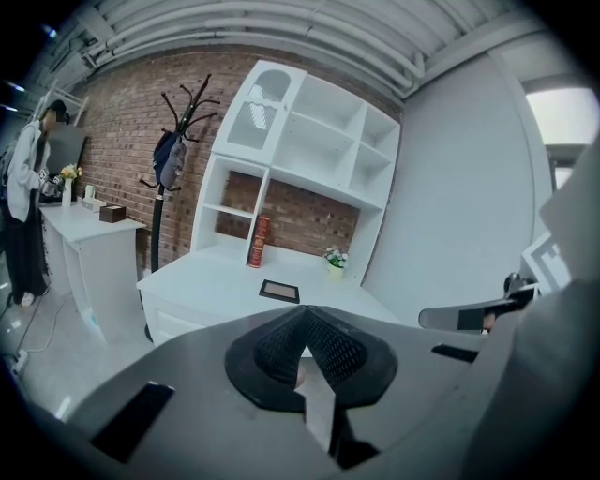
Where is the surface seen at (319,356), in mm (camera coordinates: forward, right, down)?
(85, 13, 87)

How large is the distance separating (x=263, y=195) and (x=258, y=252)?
12.44 inches

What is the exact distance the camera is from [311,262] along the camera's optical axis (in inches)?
38.86

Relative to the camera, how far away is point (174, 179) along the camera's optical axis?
0.587 m

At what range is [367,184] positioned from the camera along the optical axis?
93.8 centimetres

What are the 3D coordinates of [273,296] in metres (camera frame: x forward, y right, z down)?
(0.484, -0.101, 0.210)

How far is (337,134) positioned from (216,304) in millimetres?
953

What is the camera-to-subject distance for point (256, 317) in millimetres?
81

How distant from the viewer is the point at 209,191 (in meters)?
0.610

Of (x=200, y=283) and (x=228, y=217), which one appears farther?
(x=228, y=217)

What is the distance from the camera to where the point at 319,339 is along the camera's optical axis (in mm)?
87

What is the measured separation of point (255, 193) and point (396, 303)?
4.067 feet

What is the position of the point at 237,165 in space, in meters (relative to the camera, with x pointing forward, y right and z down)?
(0.641, -0.326, -0.377)

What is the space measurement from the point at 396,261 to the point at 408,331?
1.109 metres

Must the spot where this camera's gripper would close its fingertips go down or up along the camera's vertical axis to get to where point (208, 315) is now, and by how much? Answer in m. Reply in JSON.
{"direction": "down", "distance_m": 0.161}

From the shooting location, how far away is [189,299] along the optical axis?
335mm

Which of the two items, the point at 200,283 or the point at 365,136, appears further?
the point at 365,136

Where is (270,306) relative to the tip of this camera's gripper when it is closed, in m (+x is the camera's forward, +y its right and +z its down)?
(0.329, -0.111, 0.171)

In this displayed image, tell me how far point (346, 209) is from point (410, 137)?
0.959 m

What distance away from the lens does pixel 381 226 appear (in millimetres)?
1146

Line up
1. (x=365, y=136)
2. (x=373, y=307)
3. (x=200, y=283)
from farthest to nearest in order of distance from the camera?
1. (x=365, y=136)
2. (x=373, y=307)
3. (x=200, y=283)

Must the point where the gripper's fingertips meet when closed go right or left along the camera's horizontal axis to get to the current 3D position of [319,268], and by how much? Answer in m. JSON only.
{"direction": "right", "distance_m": 0.112}

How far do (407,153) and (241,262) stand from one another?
1.552 meters

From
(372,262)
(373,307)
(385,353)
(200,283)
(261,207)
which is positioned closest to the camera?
(385,353)

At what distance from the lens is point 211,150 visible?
1.739 ft

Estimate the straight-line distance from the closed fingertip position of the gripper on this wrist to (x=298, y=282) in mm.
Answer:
578

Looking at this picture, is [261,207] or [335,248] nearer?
[261,207]
